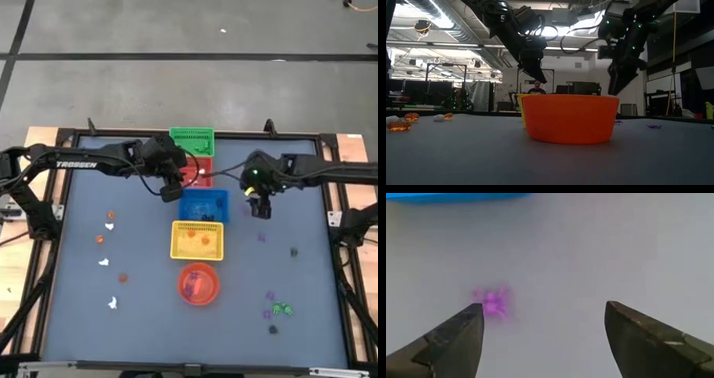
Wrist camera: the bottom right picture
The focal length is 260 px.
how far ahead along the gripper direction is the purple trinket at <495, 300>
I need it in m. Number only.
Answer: 0.062
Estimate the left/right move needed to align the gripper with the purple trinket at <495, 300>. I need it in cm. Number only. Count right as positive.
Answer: -2.7
